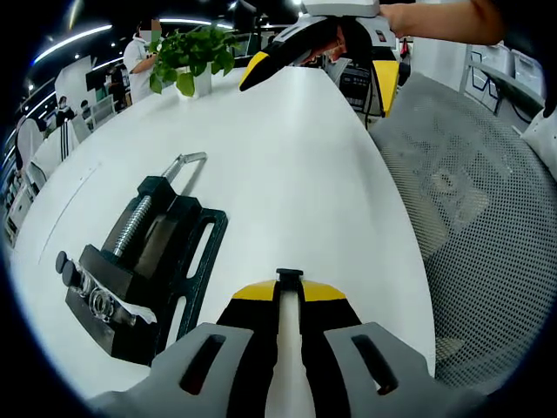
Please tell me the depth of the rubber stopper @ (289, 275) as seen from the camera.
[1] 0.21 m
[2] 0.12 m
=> 2
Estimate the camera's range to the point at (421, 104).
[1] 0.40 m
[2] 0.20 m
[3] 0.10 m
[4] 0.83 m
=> 2
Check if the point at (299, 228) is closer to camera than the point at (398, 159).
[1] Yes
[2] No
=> 1
